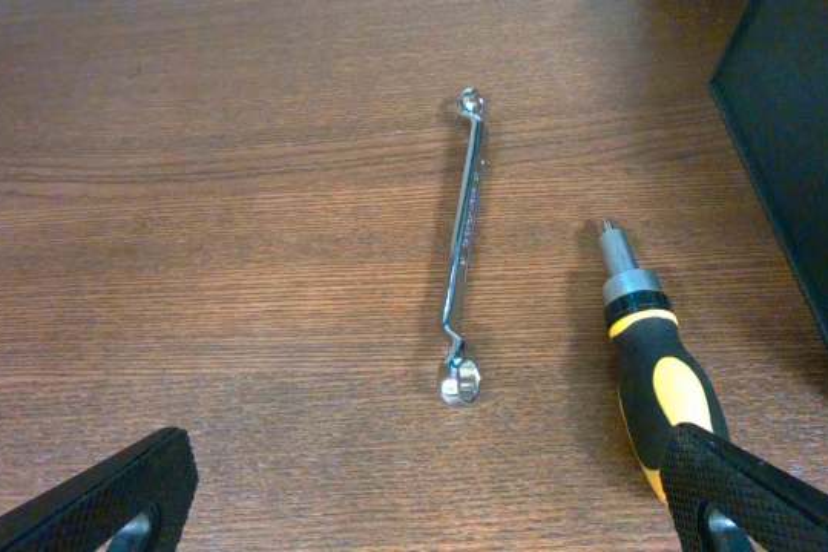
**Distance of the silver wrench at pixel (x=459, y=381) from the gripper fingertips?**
Approx. 9.9 centimeters

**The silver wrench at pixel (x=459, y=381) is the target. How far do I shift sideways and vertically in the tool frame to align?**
Right 1.1 centimeters / down 4.9 centimeters

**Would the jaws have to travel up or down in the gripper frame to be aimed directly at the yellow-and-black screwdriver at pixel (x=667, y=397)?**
Down

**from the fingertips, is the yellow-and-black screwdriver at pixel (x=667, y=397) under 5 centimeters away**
No

